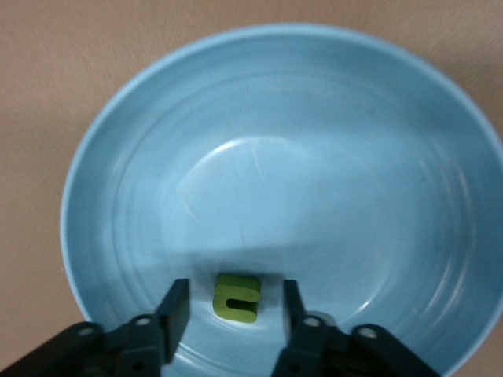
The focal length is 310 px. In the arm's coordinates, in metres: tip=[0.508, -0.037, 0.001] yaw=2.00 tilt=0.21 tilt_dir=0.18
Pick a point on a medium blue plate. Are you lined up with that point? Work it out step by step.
Medium blue plate: at (314, 118)
Where the gripper would land: (234, 306)
Offset right in the picture ≈ 0.039 m
Offset up in the picture ≈ 0.099 m
Picture right, in the arm's axes = (cos(yaw), sin(yaw)) = (cos(2.00), sin(2.00)) = (-0.416, 0.909)
Picture up, in the arm's axes = (-sin(yaw), cos(yaw)) = (-0.909, -0.416)
Move = offset right × picture right + offset up × picture up = 0.039 × (-0.416, 0.909) + 0.099 × (-0.909, -0.416) = (-0.106, -0.006) m
Goal = tip + move = (0.508, -0.037) + (-0.106, -0.006) = (0.402, -0.043) m
Length of the move = √((-0.106)² + (-0.006)²) = 0.106 m
Lined up (within 0.02 m)? 0.106 ≥ 0.02, so no
